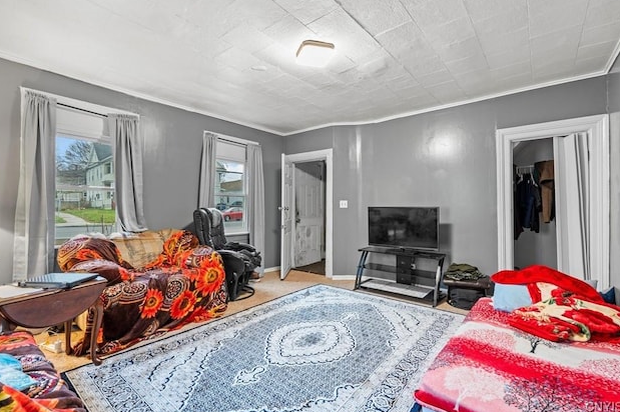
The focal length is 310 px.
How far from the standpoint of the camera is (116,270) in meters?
2.49

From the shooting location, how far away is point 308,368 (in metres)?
2.15

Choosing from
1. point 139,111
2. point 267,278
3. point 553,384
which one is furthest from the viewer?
point 267,278

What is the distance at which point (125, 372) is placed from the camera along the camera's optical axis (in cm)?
205

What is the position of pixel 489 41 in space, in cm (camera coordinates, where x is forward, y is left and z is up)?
(256, -148, 137)

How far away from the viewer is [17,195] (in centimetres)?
282

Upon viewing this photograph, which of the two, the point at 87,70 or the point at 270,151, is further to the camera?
the point at 270,151

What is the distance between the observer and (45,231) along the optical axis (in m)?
2.91

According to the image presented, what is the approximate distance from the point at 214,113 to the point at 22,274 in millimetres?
2892

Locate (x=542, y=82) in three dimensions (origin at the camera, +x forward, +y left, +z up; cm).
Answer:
(340, -255, 136)

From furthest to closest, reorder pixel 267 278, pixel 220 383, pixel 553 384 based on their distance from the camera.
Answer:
pixel 267 278 > pixel 220 383 > pixel 553 384

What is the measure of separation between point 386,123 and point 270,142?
2.01 m

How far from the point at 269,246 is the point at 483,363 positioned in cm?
434

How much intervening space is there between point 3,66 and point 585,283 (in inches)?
201

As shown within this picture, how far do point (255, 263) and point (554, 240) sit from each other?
4.22 metres

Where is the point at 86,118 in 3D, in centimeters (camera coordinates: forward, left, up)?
(334, 247, 97)

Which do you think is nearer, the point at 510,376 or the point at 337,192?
the point at 510,376

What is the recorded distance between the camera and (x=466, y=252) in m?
3.97

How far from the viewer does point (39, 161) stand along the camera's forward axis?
2.90 meters

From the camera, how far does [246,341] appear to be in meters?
2.55

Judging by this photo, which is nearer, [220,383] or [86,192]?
[220,383]

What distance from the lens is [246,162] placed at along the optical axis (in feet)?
16.4

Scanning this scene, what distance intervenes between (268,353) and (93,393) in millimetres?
1115
